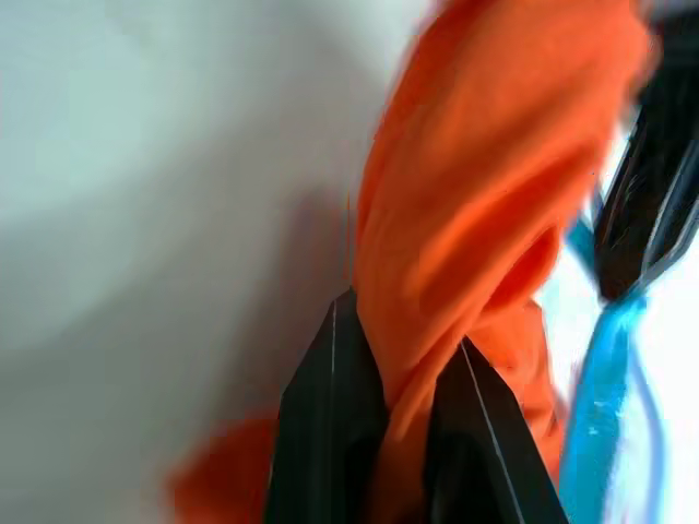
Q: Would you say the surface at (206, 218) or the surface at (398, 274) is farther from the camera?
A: surface at (206, 218)
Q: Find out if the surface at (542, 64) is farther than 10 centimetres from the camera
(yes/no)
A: no
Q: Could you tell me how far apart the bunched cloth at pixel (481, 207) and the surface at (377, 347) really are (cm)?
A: 2.5
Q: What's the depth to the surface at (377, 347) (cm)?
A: 6.5
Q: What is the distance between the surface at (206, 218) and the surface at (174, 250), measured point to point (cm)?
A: 1.1
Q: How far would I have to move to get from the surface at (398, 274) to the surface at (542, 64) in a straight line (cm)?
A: 3.8
